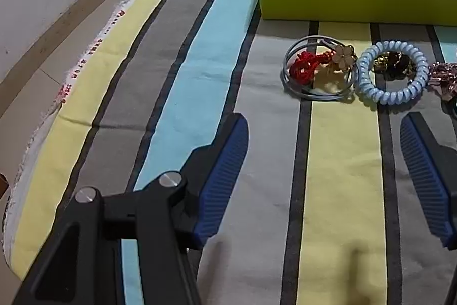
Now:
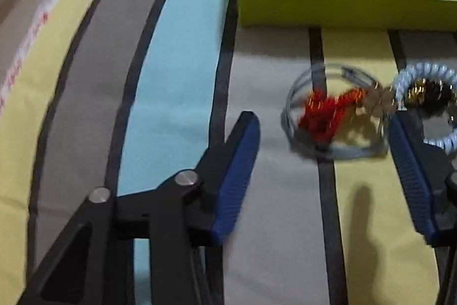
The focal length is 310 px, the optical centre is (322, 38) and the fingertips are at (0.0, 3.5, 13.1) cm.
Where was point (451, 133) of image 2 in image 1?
[404, 87]
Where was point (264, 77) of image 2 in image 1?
[275, 49]
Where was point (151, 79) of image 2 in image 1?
[196, 48]
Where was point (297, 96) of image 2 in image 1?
[292, 58]
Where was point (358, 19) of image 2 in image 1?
[345, 12]
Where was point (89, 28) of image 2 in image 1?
[155, 19]
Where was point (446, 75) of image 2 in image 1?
[406, 48]
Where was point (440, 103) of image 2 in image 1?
[400, 69]
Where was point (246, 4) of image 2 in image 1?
[265, 2]
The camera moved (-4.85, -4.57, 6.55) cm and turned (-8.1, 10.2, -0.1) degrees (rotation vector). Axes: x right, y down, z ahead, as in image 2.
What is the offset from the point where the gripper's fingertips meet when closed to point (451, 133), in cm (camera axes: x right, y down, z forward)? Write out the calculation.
Same point in image 1: (404, 87)
Lens distortion: too large to triangulate
Depth ≈ 14.8 cm
Right of the camera ≈ 6.8 cm
Down from the camera ≈ 5.0 cm
From the fingertips = (right, down, depth) - fingertips = (6.8, 5.0, 14.8) - (0.0, 3.5, 13.1) = (6.8, 1.5, 1.7) cm
If I closed now, would that point be between the fingertips? no
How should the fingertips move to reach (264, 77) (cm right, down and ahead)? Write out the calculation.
Same point in image 1: (275, 49)
Lens distortion: small
Corrected for the turn = (275, 49) rotated by (8.1, -10.2, 0.1) degrees = (216, 4)
Parallax in y = 4 - 77 = -73 px
Pixels from centre = 4 - 38 = -34 px
Depth = (focal length * move down - pixels from centre * move ahead) / parallax = (310 * (-4.57) - (-34) * 6.55) / (-73) = (-1416.7 - (-222.7)) / (-73) = -1194 / (-73) = 16.4 cm
Right of the camera = (x - centre x) * depth / focal length = (264 - 322) * 16.4 / 310 = -3.1 cm
Down from the camera = (y - centre y) * depth / focal length = (77 - 38) * 16.4 / 310 = 2.1 cm
From the fingertips = (right, down, depth) - fingertips = (-3.1, 2.1, 16.4) - (0.0, 3.5, 13.1) = (-3.1, -1.4, 3.3) cm
If I closed now, would that point be between the fingertips? no
